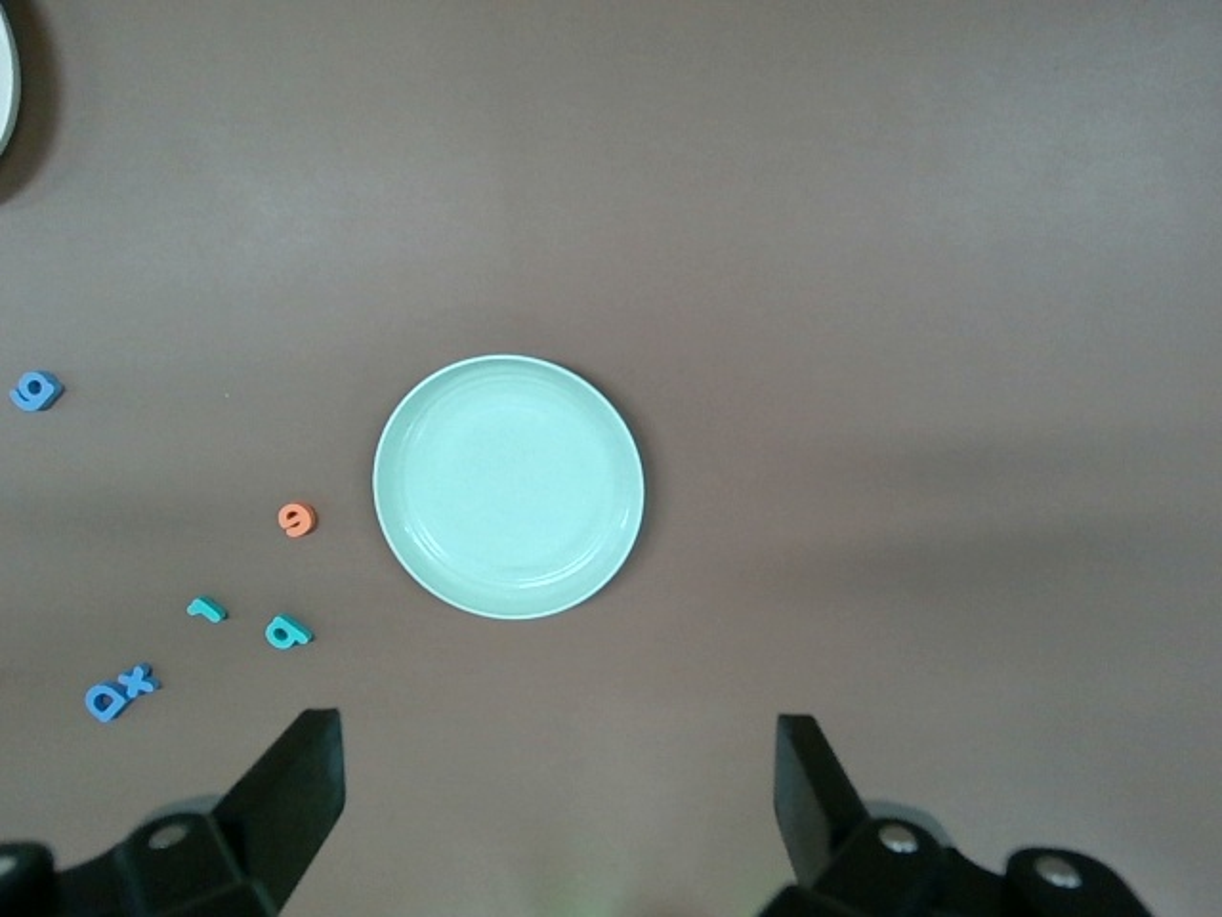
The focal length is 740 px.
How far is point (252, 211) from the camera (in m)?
0.530
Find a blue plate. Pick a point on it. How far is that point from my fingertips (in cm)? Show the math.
Where the fingertips would meet: at (567, 730), depth ≈ 16.4 cm
Blue plate: at (506, 467), depth ≈ 55.5 cm
Forward = object depth - fingertip depth = 55.5 - 16.4 = 39.1 cm
Right of the fingertips ≈ -7.1 cm
Down from the fingertips ≈ -5.6 cm
Distance = √(forward² + right² + down²) = √(39.1² + (-7.1)² + (-5.6)²) = 40.1 cm
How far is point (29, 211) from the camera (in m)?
0.536
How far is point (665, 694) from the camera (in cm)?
59.7
